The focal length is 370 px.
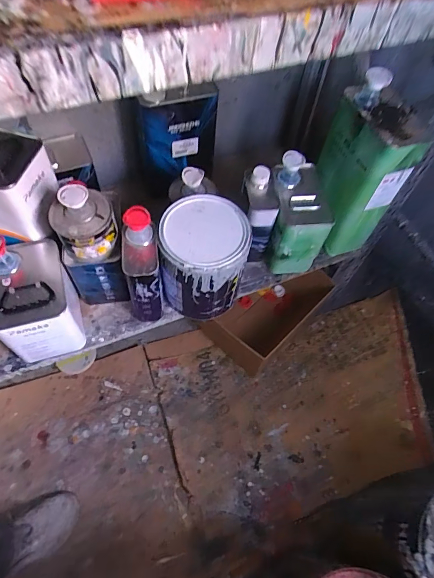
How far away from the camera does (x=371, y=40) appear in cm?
40.8

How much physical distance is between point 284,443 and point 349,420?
0.667 feet

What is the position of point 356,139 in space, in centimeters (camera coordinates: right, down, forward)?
(25.2, -27.0, 66.9)

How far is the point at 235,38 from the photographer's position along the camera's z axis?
0.347 m

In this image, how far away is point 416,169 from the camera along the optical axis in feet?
2.276

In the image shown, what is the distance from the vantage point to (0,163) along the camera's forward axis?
0.581 m

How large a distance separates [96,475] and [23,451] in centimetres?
19.3

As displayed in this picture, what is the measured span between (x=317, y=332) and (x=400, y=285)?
0.345 m

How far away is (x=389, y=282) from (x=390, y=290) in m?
0.039

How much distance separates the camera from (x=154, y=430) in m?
0.982

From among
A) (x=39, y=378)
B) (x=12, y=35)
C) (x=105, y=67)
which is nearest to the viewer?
(x=12, y=35)

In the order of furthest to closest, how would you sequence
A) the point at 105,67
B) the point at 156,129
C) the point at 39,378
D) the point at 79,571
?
the point at 39,378 > the point at 79,571 > the point at 156,129 > the point at 105,67

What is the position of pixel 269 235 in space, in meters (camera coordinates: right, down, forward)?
(0.108, -0.110, 0.765)

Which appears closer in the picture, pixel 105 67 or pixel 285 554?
pixel 105 67

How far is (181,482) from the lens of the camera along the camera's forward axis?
3.035 ft

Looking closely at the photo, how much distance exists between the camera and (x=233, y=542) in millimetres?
883

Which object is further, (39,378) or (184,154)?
(39,378)

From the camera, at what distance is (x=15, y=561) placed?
78.4 centimetres

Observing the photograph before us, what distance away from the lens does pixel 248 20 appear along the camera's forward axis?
339 millimetres

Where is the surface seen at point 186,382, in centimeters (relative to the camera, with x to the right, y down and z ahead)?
(-8.5, 26.2, 104.6)

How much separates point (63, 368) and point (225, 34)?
36.80 inches

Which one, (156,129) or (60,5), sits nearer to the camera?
(60,5)

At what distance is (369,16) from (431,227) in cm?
79.6
